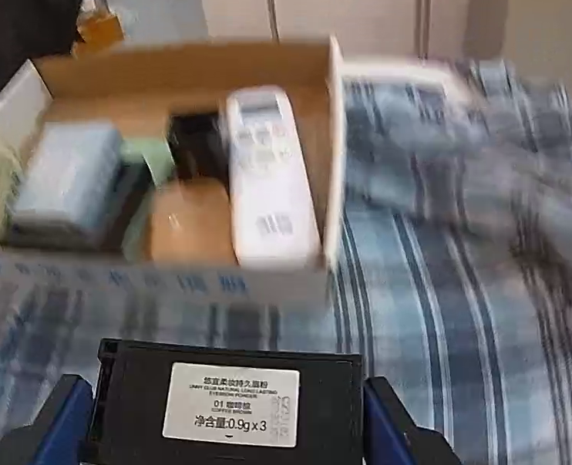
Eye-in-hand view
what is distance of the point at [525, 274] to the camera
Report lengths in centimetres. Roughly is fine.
I'd say 23 centimetres.
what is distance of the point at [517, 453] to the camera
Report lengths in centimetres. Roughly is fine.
I'd say 17 centimetres.
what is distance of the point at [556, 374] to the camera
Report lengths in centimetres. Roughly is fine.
I'd say 19 centimetres.
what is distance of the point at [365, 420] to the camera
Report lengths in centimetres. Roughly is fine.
I'd say 11 centimetres.
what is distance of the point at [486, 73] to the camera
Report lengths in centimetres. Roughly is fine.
I'd say 34 centimetres.
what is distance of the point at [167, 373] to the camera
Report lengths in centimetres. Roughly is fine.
I'd say 11 centimetres.
